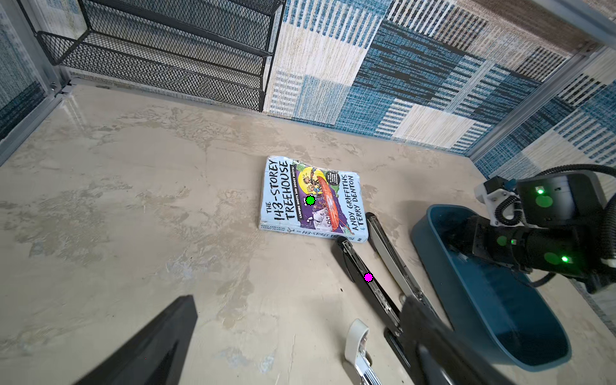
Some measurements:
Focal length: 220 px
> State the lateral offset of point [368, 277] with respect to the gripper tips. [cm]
right 11.3 cm
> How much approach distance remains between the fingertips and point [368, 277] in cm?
17.2 cm
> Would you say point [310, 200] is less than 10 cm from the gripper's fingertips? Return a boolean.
false
